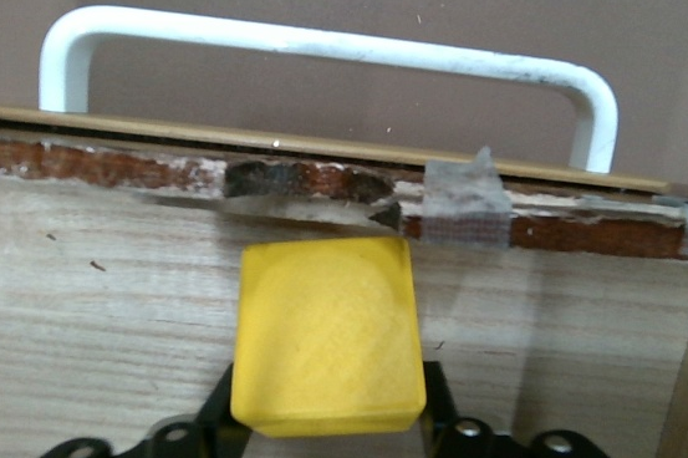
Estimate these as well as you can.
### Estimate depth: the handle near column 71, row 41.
From where the picture was taken, the handle near column 71, row 41 is about 13.0 cm away.

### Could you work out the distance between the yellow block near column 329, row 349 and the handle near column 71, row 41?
distance from the yellow block near column 329, row 349 to the handle near column 71, row 41 is roughly 10.9 cm

